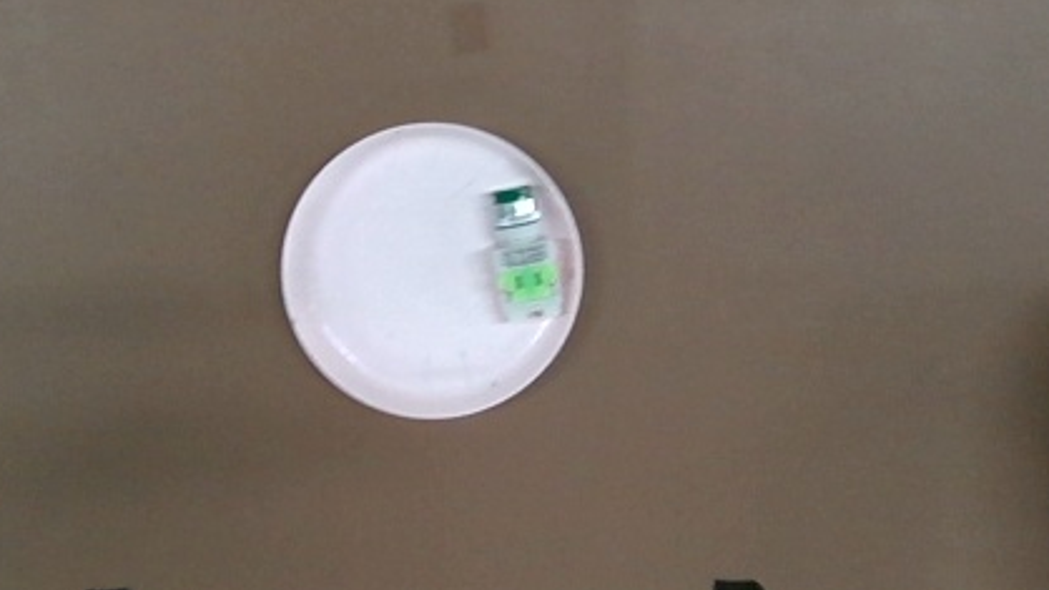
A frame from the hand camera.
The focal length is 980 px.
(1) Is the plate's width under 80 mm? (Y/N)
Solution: N
